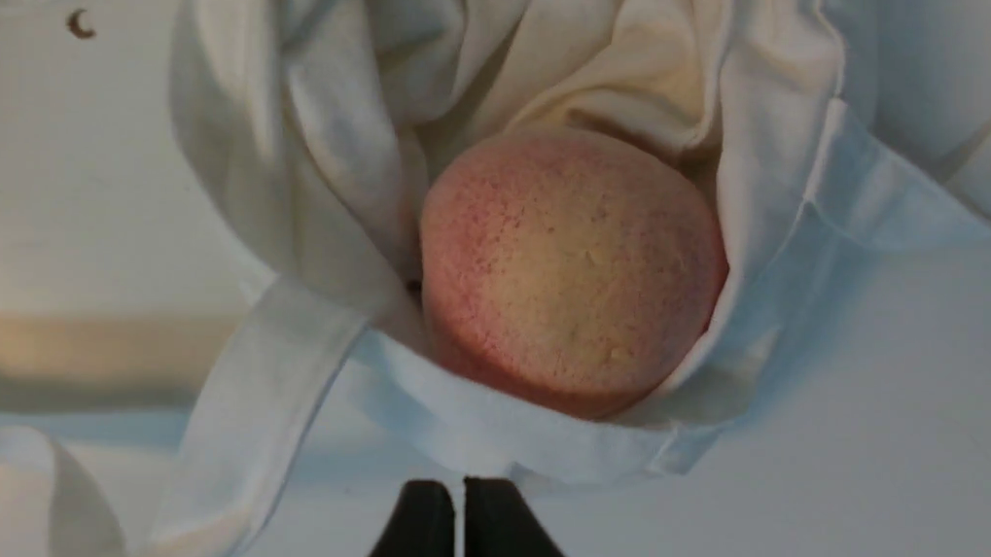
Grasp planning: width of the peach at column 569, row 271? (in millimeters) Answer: 76 mm
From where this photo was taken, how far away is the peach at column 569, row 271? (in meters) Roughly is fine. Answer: 0.21 m
